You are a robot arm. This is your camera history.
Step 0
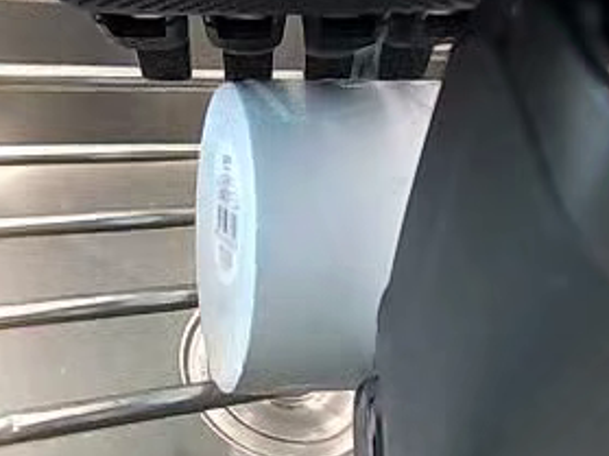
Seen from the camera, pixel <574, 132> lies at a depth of 0.047 meters.
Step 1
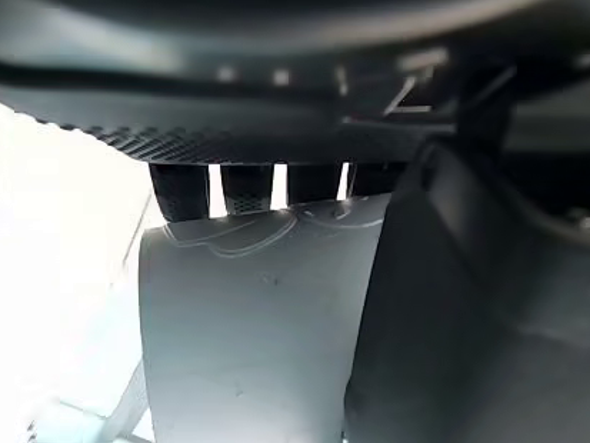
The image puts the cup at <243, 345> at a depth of 0.083 meters.
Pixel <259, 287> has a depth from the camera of 0.088 meters.
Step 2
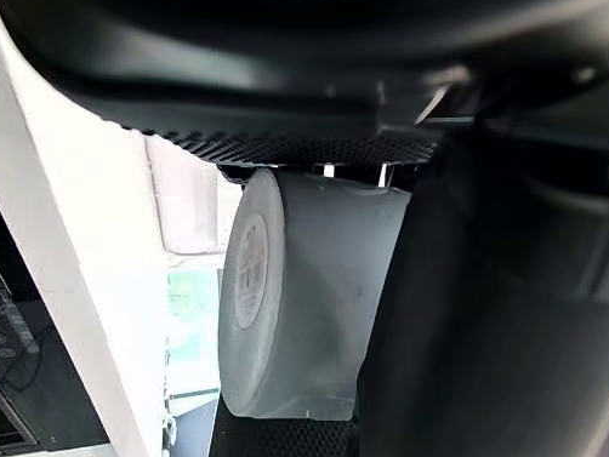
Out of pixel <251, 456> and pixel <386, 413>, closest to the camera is pixel <386, 413>.
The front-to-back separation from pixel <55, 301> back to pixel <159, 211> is 0.612 meters.
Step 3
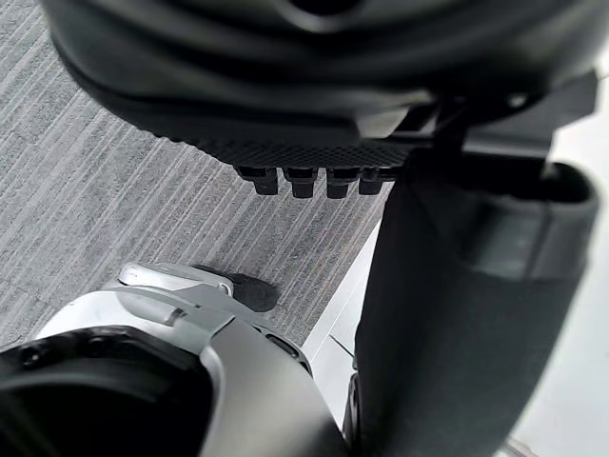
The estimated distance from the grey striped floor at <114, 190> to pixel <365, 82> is 0.656 meters.
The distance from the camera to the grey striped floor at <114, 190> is 0.555 meters.
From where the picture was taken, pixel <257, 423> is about 0.073 meters away.
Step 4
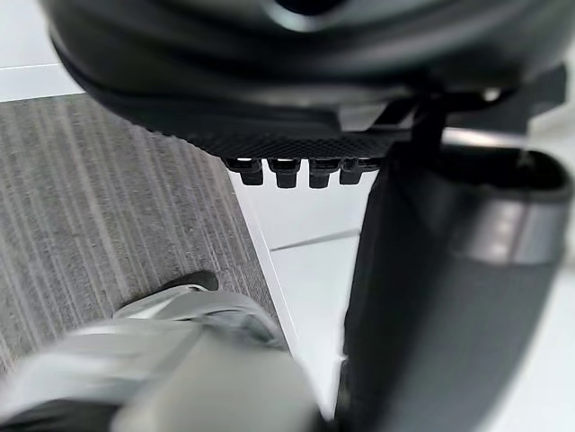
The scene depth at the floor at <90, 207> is 0.525 meters.
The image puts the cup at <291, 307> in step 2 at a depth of 0.084 meters.
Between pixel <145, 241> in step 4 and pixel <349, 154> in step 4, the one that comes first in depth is pixel <349, 154> in step 4.
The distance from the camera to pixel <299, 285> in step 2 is 0.086 meters.
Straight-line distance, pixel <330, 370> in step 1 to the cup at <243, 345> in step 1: 0.018 meters.
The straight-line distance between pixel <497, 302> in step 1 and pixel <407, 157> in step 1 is 0.042 meters.
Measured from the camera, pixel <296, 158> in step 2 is 0.081 meters away.
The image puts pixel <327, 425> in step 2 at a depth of 0.093 meters.
